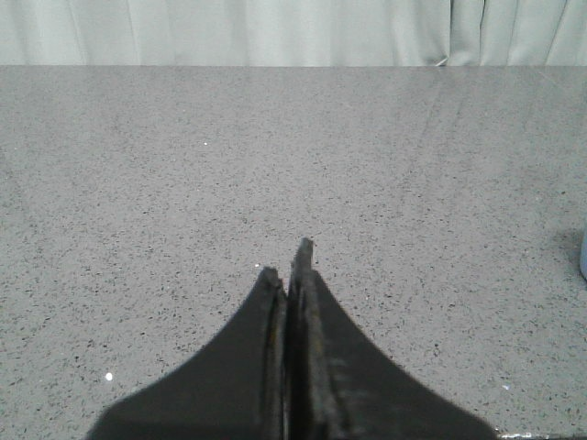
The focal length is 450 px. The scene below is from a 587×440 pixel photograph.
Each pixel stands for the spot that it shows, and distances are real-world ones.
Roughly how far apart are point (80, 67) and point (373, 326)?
676 mm

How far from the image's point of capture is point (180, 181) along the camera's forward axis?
0.474 meters

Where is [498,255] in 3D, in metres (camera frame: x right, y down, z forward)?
(0.174, 0.048, 0.386)

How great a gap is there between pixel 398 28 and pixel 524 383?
0.616 metres

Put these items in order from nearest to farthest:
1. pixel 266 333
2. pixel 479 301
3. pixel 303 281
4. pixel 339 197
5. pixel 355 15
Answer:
1. pixel 266 333
2. pixel 303 281
3. pixel 479 301
4. pixel 339 197
5. pixel 355 15

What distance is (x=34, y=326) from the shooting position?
0.319 m

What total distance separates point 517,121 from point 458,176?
18.5 cm

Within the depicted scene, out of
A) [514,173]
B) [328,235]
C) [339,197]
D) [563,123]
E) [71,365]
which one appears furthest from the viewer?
[563,123]

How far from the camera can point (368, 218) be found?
42.7cm

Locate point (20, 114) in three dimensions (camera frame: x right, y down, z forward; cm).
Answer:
(-36.5, -11.4, 60.6)

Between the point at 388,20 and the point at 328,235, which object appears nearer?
the point at 328,235

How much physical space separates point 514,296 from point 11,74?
777 millimetres

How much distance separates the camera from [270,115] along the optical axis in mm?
615

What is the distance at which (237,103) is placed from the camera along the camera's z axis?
0.644 m

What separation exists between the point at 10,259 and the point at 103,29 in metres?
0.488

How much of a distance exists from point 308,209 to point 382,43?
45.0 centimetres

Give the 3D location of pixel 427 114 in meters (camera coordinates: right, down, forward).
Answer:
(0.184, -0.118, 0.622)

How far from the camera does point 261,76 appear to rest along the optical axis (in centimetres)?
73.5

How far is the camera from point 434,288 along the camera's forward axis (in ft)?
1.162

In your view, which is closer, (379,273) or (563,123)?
(379,273)

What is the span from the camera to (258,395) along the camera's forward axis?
6.3cm

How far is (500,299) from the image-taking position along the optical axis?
345 millimetres

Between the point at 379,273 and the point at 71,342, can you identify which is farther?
the point at 379,273
